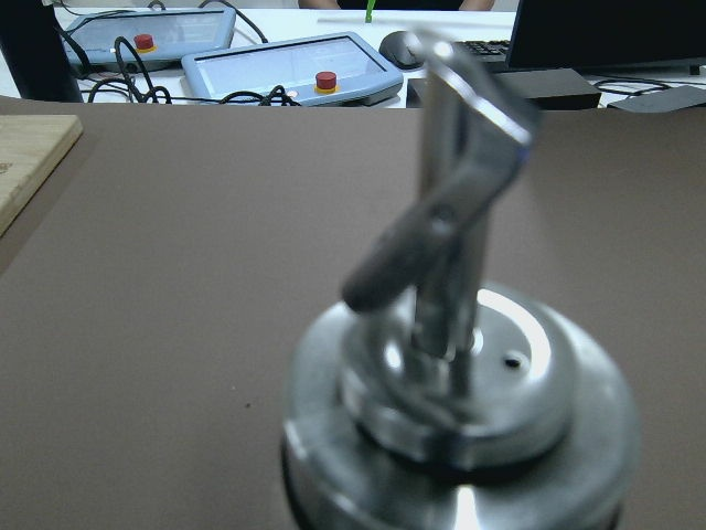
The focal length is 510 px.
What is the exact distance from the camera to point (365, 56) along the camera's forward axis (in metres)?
0.803

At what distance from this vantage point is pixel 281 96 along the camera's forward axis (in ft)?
1.922

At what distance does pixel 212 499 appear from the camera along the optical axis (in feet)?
0.733

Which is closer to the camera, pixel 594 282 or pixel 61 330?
pixel 61 330

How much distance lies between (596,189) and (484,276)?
147 mm

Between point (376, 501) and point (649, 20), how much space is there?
1.772ft

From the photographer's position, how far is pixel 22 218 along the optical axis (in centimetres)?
37.3

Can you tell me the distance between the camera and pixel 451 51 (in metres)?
0.132

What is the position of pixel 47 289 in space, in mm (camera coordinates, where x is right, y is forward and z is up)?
(-192, 320, -17)

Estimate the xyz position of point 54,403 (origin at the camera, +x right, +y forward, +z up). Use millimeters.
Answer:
(-153, 259, -71)

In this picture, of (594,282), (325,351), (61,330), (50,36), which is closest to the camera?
(325,351)

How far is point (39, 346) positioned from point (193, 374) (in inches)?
3.67

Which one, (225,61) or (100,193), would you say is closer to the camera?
(100,193)

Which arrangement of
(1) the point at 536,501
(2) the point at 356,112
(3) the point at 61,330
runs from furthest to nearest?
(2) the point at 356,112, (3) the point at 61,330, (1) the point at 536,501

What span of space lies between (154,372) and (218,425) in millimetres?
51

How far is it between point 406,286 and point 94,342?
215 millimetres

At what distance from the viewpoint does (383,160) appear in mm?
437

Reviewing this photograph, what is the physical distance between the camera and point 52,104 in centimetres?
50.9

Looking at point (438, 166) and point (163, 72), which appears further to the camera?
point (163, 72)

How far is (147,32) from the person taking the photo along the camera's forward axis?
89.9 cm

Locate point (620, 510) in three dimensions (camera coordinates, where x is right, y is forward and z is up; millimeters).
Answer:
(116, 221, -107)

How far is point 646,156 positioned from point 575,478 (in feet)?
1.200

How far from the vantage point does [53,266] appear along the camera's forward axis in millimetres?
335
